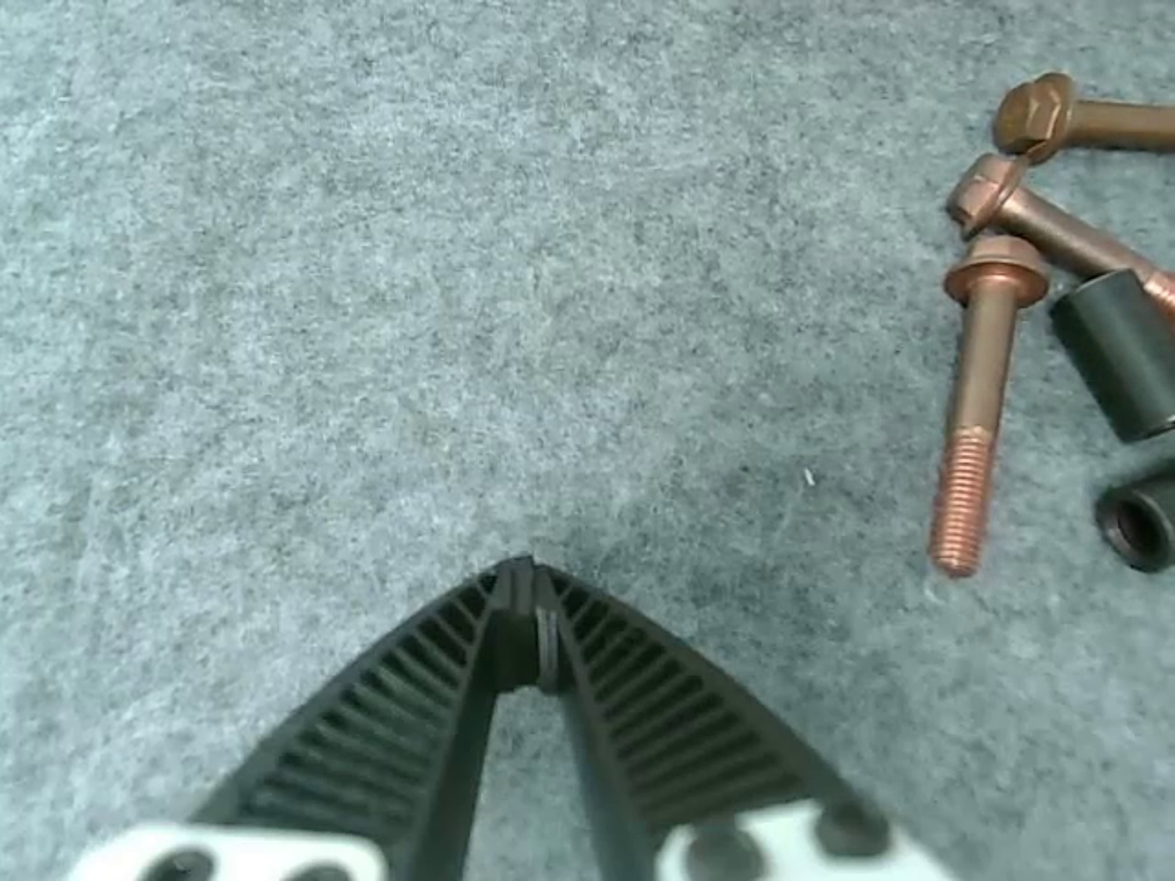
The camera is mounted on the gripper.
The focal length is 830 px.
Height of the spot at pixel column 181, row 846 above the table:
0.086 m
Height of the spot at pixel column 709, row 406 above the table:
0.000 m
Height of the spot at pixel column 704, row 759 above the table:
0.074 m
